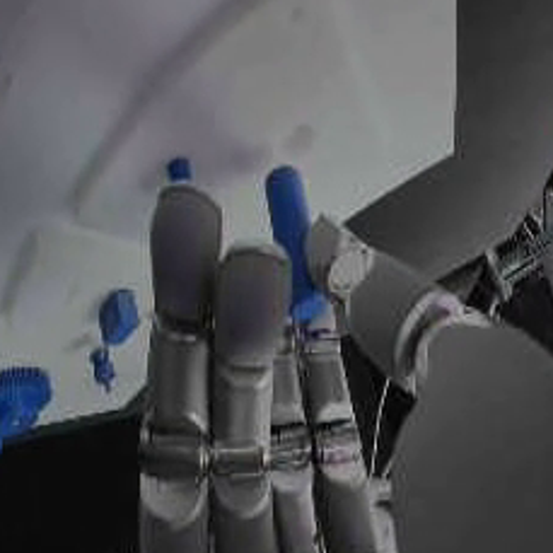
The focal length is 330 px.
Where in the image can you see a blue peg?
(290, 211)

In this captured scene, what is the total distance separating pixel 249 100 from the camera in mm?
125

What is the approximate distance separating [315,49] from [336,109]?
3.3 cm

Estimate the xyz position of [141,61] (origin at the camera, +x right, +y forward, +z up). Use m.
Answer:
(-0.045, 0.096, 0.054)

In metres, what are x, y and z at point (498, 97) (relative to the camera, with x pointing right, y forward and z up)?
(0.132, 0.170, 0.102)

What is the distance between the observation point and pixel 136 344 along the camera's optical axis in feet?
0.80

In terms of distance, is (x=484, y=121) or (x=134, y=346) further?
(x=134, y=346)

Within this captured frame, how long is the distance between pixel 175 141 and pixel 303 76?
52 millimetres

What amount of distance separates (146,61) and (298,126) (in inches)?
2.77

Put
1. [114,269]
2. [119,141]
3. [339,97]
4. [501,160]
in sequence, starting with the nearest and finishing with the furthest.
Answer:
[119,141], [339,97], [114,269], [501,160]

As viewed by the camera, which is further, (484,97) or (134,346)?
(134,346)

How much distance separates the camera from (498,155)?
23.3 cm

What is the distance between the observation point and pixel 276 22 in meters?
0.10

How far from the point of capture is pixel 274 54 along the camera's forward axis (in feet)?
0.37

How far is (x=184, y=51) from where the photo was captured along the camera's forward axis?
10.0 centimetres

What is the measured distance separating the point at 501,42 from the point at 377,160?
0.09m

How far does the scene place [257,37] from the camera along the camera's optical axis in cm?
10.5

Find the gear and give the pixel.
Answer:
(10,394)

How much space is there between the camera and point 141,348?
0.847 ft
